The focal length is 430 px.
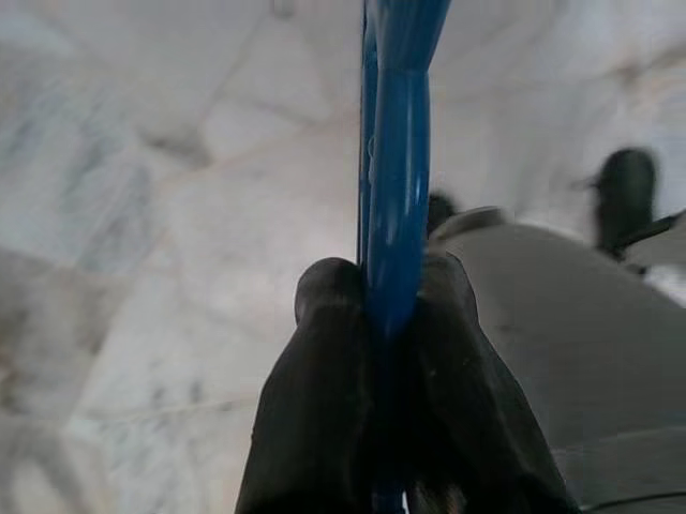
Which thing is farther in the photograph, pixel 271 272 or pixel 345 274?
pixel 271 272

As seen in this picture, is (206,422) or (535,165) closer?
(535,165)

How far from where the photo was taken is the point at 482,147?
0.581 meters

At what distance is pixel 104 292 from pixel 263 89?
1.420ft

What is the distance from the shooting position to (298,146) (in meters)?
0.620

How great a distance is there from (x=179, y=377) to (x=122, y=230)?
0.265 m

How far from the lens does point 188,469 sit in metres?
0.790

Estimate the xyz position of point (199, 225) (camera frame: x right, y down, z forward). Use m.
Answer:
(-0.226, -0.055, 0.669)

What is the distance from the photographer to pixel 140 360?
0.748 meters

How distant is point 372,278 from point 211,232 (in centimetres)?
63.9

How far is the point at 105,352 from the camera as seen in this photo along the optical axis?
2.493 feet

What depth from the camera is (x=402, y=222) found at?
0.065 meters

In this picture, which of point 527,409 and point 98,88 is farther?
point 98,88

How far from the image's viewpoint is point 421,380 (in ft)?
0.201

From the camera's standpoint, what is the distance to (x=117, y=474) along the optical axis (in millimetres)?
820

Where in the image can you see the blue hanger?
(398, 161)

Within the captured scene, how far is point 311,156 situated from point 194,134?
178 millimetres

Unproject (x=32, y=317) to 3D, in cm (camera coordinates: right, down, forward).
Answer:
(-56.9, 10.2, 77.8)
